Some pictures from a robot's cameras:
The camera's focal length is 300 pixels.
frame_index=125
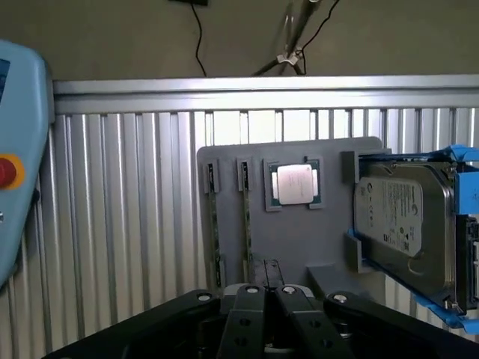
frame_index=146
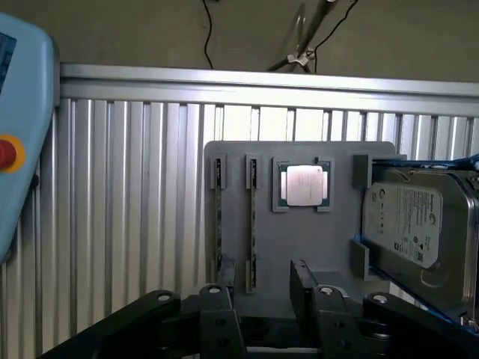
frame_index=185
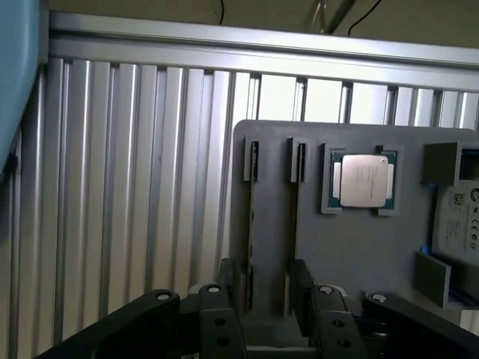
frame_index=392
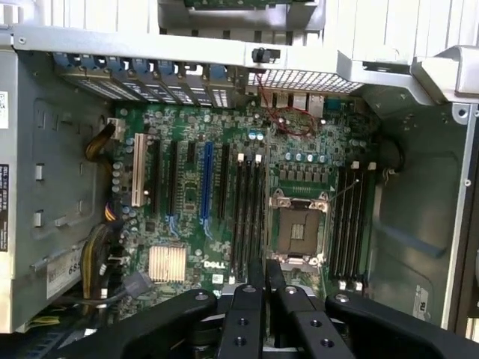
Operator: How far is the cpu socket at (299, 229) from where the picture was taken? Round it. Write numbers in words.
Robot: Thirty-seven centimetres
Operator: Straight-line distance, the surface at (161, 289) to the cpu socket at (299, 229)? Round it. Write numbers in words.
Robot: Nineteen centimetres
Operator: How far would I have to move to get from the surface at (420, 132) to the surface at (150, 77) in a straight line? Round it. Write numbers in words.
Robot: Twenty-five centimetres
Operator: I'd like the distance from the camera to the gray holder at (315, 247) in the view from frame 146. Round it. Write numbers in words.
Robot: Thirty-two centimetres
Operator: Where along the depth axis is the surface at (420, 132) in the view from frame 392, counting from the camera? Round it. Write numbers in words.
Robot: Twenty-eight centimetres
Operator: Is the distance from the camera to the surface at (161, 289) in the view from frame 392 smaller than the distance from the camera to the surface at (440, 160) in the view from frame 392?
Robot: No
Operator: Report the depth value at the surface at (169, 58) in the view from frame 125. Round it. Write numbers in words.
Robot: One hundred twelve centimetres
